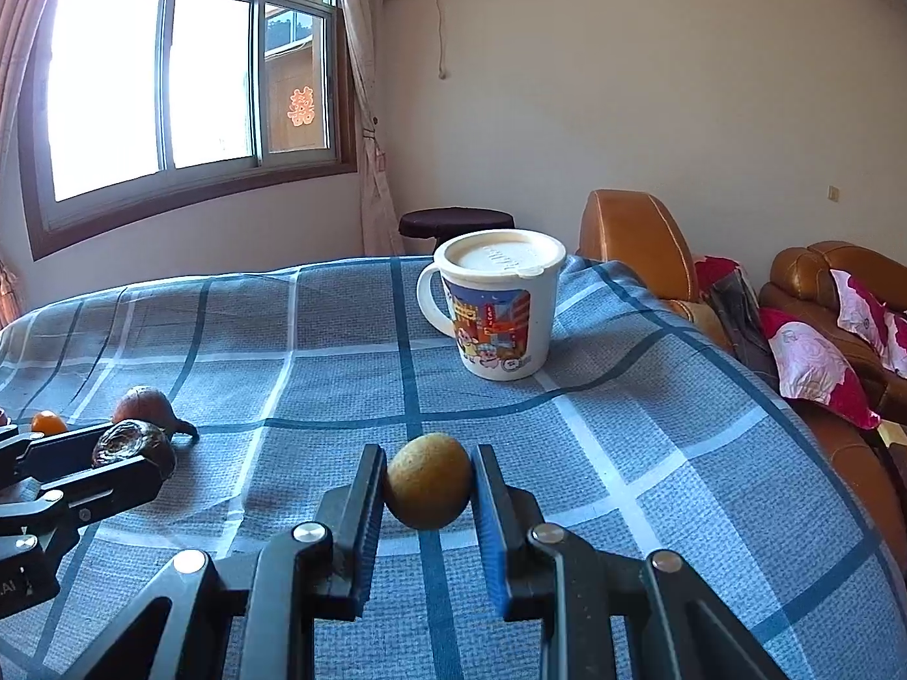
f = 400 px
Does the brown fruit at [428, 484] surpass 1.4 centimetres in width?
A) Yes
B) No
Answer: A) Yes
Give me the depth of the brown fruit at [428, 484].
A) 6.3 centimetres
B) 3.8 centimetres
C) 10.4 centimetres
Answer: C) 10.4 centimetres
